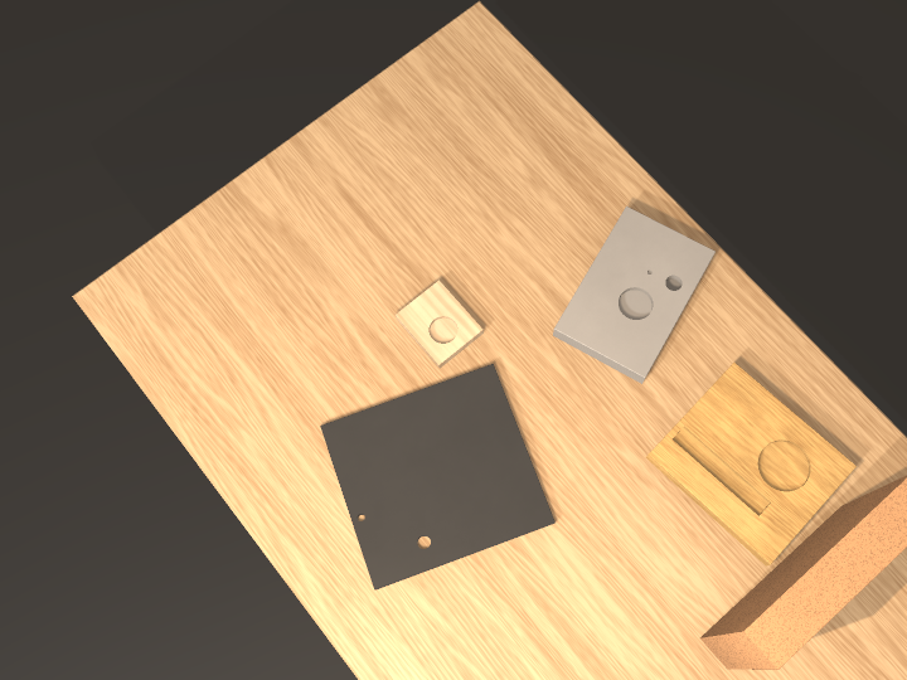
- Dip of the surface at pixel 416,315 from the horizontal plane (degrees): 0
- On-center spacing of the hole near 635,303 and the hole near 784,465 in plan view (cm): 20
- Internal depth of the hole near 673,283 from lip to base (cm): 1
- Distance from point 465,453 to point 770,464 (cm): 28
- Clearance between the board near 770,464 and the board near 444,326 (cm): 19
